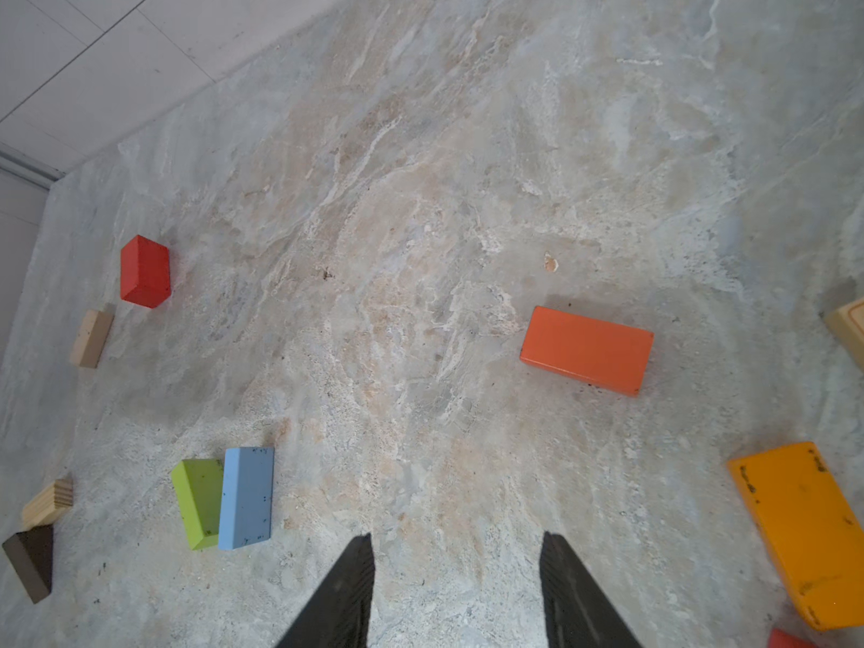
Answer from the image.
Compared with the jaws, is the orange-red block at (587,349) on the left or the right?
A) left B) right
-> B
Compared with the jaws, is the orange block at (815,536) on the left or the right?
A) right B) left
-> A
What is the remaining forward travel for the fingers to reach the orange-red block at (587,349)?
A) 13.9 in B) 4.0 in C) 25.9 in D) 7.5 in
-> B
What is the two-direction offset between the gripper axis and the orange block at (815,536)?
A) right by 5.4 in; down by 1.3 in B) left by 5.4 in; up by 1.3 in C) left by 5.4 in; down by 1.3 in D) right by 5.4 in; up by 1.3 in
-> A
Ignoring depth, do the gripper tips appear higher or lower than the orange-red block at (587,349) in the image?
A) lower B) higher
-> A
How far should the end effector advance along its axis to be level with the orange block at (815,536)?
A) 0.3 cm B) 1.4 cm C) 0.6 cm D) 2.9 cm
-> D
